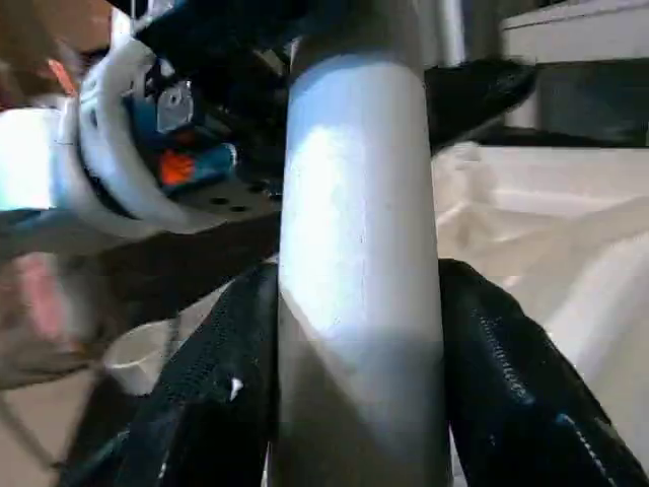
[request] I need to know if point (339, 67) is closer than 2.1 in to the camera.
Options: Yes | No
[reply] No
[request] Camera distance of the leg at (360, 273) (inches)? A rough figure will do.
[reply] 3 in
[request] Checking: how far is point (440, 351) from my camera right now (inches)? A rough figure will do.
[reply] 3 in
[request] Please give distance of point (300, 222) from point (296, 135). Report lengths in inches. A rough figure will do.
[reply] 1 in
